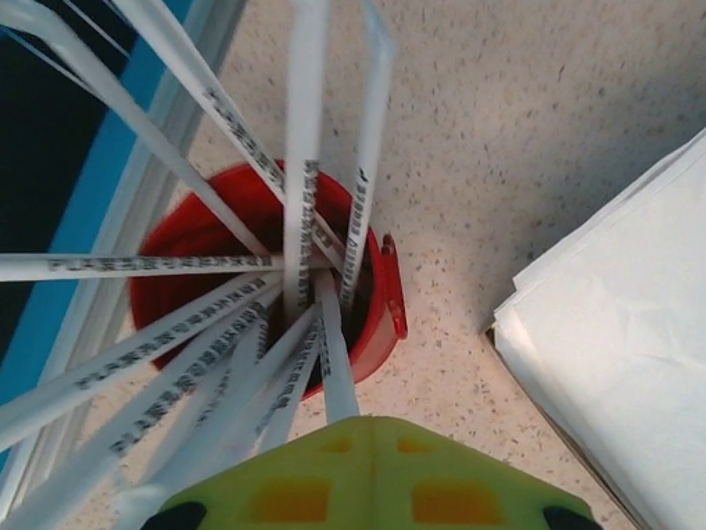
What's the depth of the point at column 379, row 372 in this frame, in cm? ~30.1 cm
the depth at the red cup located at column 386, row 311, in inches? ~8.1 in
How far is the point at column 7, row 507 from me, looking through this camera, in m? ~0.341 m
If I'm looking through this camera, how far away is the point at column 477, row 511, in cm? ~7.1 cm
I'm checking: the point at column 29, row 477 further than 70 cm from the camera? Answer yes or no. no
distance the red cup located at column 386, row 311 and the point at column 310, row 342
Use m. ~0.032 m
